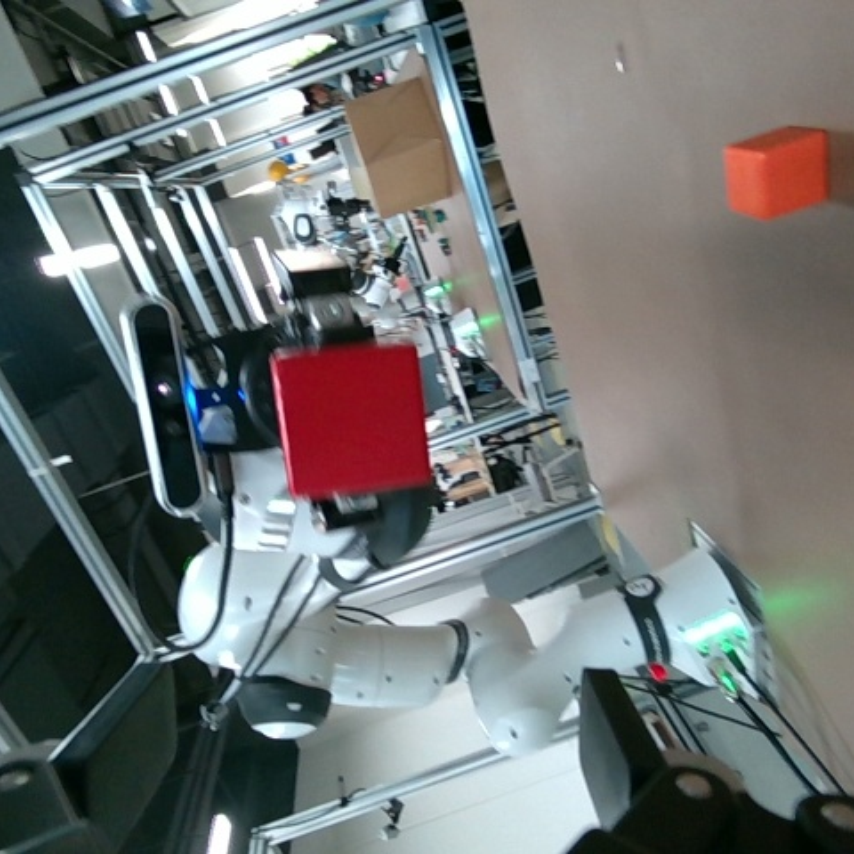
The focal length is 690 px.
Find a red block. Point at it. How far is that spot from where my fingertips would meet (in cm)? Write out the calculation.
Where the fingertips would meet: at (382, 680), depth ≈ 16.4 cm
Red block: at (773, 169), depth ≈ 48.1 cm
Ahead = object depth - fingertip depth = 48.1 - 16.4 = 31.7 cm
Right of the fingertips ≈ 25.4 cm
Down from the fingertips ≈ -24.3 cm
Total distance = sqrt(ahead^2 + right^2 + down^2) = sqrt(31.7^2 + 25.4^2 + (-24.3)^2) = 47.3 cm
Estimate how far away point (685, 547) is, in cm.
110.8
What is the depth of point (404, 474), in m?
0.241
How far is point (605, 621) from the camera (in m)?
0.957
